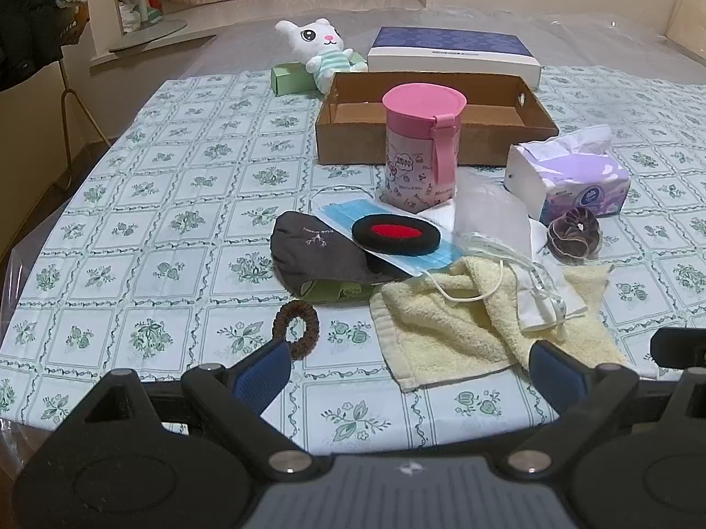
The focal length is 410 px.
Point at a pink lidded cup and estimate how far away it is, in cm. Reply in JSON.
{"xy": [421, 146], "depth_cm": 42.3}
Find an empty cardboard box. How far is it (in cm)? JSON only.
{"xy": [352, 138], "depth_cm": 52.9}
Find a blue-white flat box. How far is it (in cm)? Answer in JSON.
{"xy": [453, 53], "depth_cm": 77.6}
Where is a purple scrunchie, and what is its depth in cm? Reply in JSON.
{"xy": [574, 240], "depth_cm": 41.4}
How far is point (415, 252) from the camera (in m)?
0.374
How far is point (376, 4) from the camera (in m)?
1.521
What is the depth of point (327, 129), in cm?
51.7
